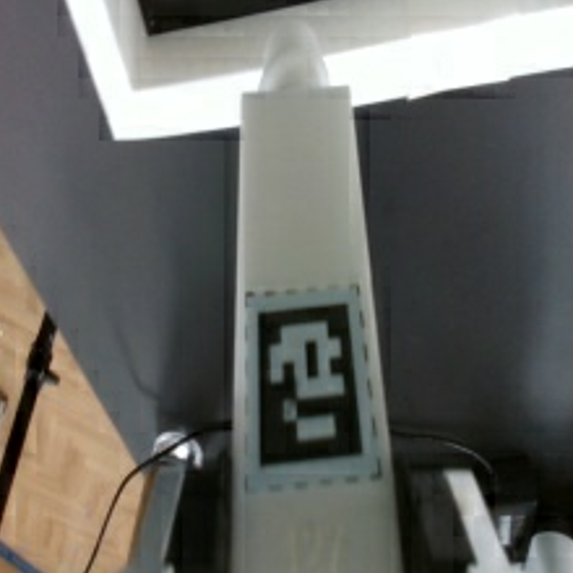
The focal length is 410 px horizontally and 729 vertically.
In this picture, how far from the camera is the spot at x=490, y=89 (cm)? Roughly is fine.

Around 25 cm.

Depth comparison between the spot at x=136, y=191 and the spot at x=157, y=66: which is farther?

The spot at x=136, y=191.

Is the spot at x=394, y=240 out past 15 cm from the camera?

Yes.

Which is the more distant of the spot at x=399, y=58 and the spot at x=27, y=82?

The spot at x=27, y=82.

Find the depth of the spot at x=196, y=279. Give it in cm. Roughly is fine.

Around 36 cm.

